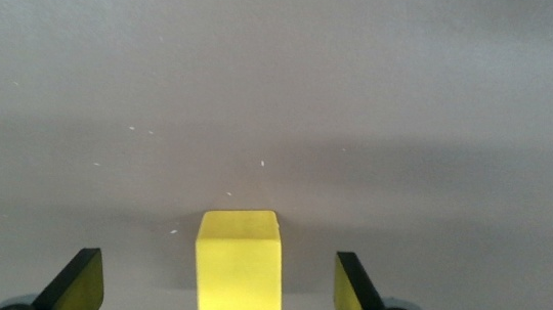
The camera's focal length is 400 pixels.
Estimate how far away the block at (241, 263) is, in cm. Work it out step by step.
Real size ≈ 4.9 cm
Edge pixels: (196, 263), (282, 263)
Size in pixels = 282 − 196 = 86 px
Depth = focal length × real size ÷ size in pixels = 400 × 4.9 ÷ 86 = 22.8 cm
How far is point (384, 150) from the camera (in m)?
0.270
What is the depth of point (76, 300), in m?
0.127
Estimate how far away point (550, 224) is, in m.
0.278
